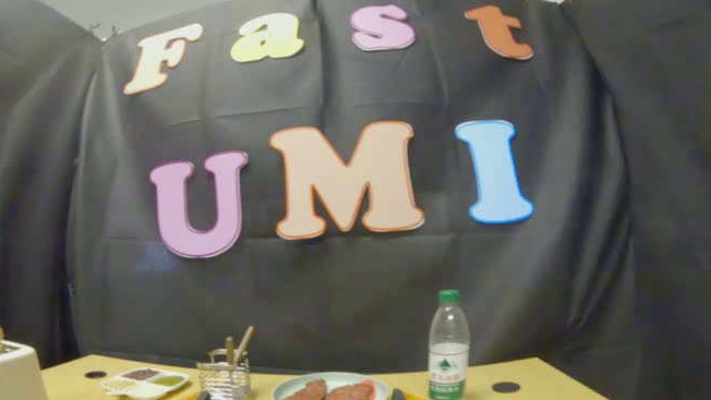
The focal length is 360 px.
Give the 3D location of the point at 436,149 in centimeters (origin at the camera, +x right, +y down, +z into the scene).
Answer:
(22.0, -16.0, 94.7)

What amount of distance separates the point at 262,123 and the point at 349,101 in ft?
0.839

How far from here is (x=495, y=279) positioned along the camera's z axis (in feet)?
2.734

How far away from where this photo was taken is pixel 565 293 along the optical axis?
31.22 inches

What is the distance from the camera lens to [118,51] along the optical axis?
1.095 meters

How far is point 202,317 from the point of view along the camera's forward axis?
853 mm

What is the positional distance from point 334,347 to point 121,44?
1.516m

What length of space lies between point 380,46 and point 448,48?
0.715 ft

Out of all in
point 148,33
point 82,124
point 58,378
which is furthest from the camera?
point 148,33

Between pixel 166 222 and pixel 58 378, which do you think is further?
pixel 166 222

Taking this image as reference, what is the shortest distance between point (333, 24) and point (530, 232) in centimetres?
94.8

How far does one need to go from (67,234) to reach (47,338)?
0.382m

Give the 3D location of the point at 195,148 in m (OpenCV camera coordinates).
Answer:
(-0.463, -0.190, 0.980)

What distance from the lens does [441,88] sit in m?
0.998

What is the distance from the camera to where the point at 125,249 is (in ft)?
2.940

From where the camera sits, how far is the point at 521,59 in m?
1.022

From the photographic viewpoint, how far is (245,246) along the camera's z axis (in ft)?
2.954

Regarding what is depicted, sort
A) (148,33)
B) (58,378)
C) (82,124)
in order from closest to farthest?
(58,378)
(82,124)
(148,33)

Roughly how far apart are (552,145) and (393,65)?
0.530 meters

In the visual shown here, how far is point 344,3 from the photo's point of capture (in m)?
1.108

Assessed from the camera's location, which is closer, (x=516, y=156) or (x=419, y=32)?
(x=516, y=156)

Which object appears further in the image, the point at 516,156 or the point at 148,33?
the point at 148,33

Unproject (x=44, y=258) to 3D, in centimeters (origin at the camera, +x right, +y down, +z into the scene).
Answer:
(-89.5, 15.0, 73.6)
